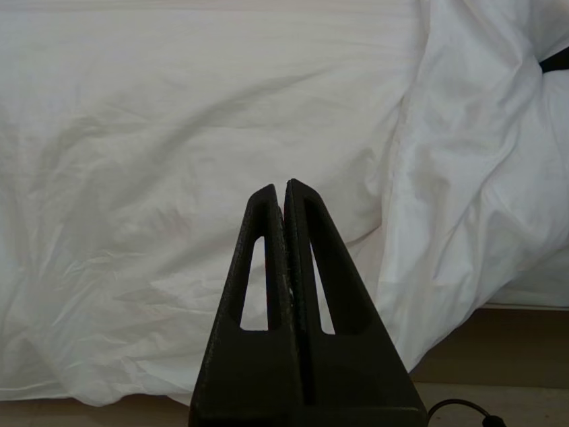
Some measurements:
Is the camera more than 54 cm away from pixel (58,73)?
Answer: No
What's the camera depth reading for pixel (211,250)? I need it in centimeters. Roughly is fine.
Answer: 41 cm
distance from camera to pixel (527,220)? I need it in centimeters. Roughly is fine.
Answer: 38 cm
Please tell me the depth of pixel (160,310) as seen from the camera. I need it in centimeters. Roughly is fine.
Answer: 43 cm
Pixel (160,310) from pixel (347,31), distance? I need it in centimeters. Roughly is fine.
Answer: 34 cm
